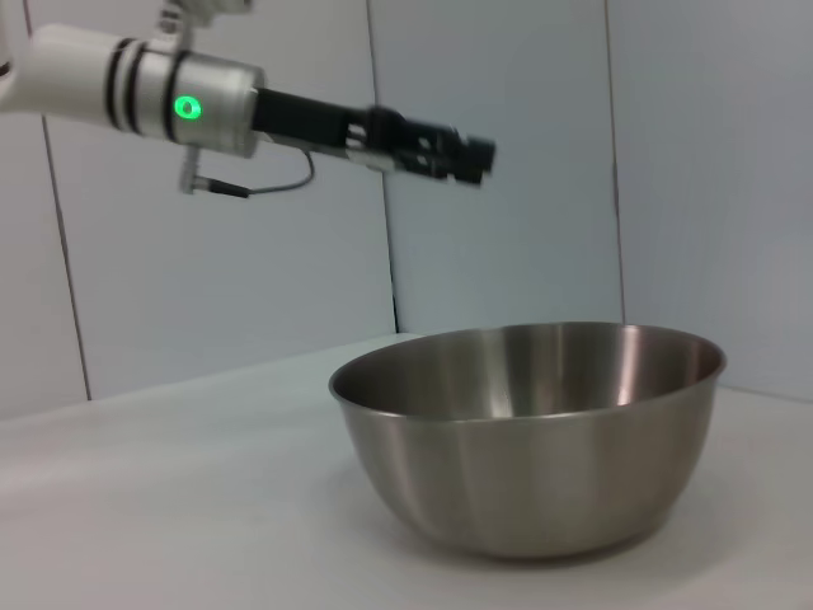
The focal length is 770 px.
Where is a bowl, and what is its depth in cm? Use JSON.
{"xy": [540, 441], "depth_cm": 34.7}
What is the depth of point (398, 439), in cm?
37.5
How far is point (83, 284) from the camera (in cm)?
83.8
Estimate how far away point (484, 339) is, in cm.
53.8
